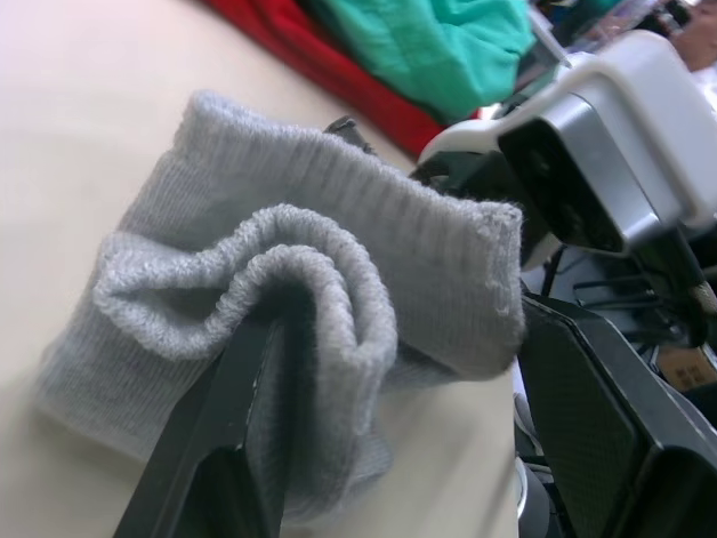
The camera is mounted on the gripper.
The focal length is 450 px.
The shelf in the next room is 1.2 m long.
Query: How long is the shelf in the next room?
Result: The shelf in the next room is 1.2 m long.
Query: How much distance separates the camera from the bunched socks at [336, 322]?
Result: 6.6 cm from the camera.
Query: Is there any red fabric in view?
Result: Yes, there is some red fabric in view.
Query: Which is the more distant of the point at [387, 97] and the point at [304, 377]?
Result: It would be the point at [387, 97].
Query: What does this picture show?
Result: My dark gripper fingers are around a bunched grey knitted item on a pale tabletop, with red and green fabric and some robotic equipment behind it.
